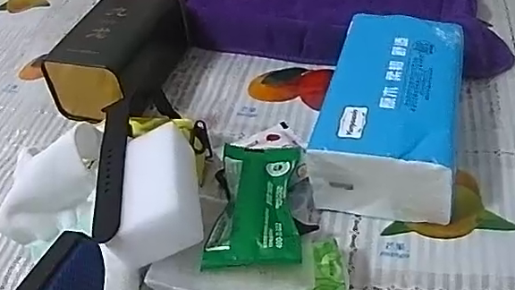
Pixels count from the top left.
(1) Which one could be packed into the other's tight-fitting case, the white sponge block near (159, 223) or the blue tissue pack?
A. the blue tissue pack
B. the white sponge block
Solution: B
(2) If the blue tissue pack and the white sponge block near (159, 223) were moved into a crowded drawer, which would need the larger clear patch, the white sponge block near (159, 223) or the blue tissue pack?
A. the white sponge block
B. the blue tissue pack
Solution: B
(3) Knock the green packet near (259, 231) into the blue tissue pack: which way does the blue tissue pack go on camera, left or right?
A. left
B. right
Solution: B
(4) Should a gripper that must stay clear of the blue tissue pack avoid moving left from the white sponge block near (159, 223), as seen by the camera?
A. no
B. yes
Solution: A
